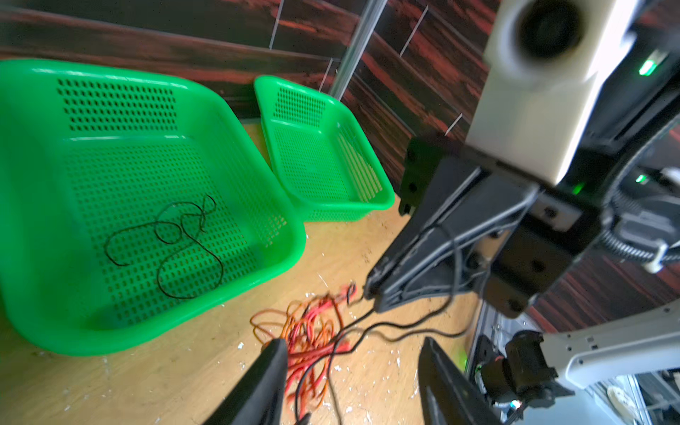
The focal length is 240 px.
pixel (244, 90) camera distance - 552 mm
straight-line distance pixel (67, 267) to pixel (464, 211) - 391 mm
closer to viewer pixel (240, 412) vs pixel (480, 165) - pixel (240, 412)
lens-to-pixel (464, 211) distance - 109 mm
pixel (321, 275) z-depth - 439 mm
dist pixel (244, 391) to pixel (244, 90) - 618 mm
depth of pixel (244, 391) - 67 mm
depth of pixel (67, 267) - 257 mm
